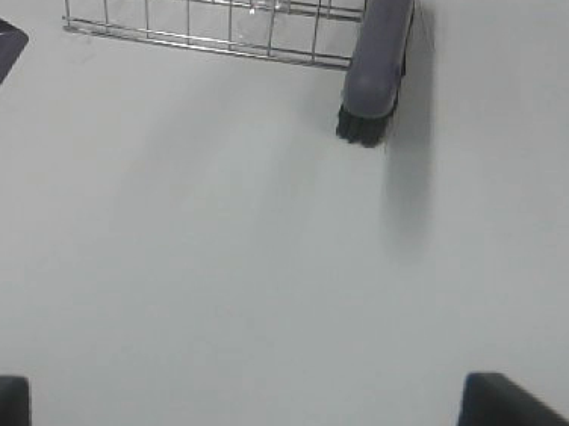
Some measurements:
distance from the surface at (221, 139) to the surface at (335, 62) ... 14.5 centimetres
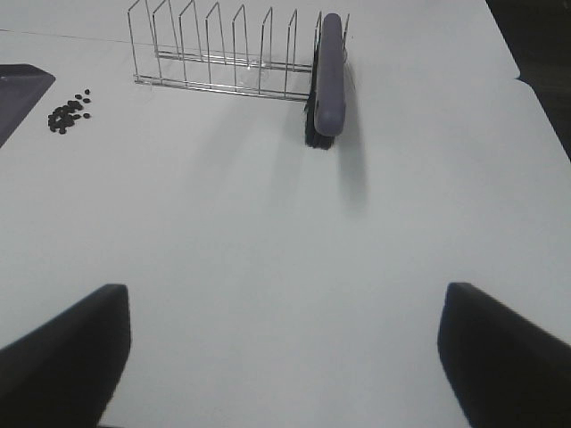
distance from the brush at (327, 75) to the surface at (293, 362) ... 27.3 centimetres
